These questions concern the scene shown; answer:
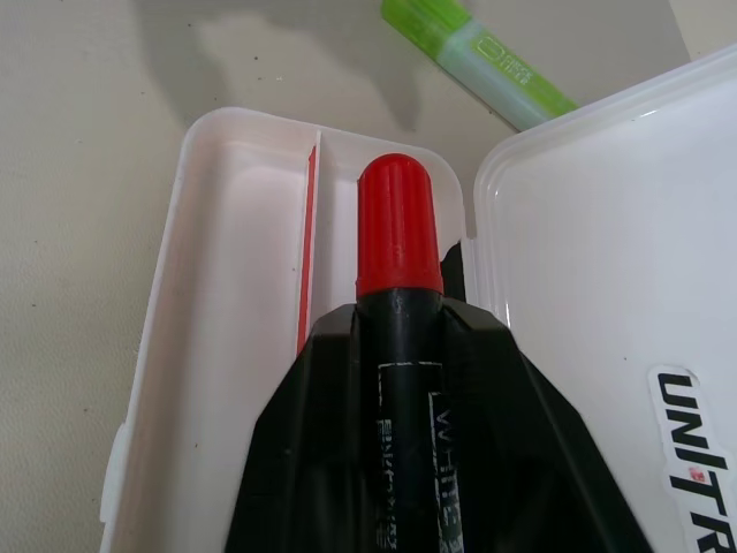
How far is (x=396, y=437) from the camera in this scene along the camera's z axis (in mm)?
78

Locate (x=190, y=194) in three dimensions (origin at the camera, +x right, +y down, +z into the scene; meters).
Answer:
(-0.055, -0.027, 0.146)

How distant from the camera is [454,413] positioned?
7.5 cm

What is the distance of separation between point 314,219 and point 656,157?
102mm

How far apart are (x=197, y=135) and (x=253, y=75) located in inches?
1.56

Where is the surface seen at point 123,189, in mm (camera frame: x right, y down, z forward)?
(-75, -27, 141)

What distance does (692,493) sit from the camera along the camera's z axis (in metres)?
0.10

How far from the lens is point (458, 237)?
0.521ft

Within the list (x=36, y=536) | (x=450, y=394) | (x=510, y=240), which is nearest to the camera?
(x=450, y=394)

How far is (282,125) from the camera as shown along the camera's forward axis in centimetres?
15.4

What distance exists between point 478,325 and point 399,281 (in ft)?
0.06

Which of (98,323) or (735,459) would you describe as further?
(98,323)

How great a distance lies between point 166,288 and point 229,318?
20 mm

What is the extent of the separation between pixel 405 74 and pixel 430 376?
0.509ft

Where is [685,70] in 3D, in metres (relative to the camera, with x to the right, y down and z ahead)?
(0.093, -0.059, 0.129)

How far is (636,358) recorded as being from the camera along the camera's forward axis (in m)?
0.11

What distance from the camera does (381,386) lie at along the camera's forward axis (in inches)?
3.26

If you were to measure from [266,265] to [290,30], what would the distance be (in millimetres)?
105

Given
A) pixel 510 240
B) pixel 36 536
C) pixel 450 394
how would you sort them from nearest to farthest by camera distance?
pixel 450 394 < pixel 36 536 < pixel 510 240

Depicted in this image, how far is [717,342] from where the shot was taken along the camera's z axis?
0.330 ft

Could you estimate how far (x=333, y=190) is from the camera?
161mm

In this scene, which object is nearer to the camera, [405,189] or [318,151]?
[405,189]

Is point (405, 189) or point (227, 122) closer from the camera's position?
point (405, 189)
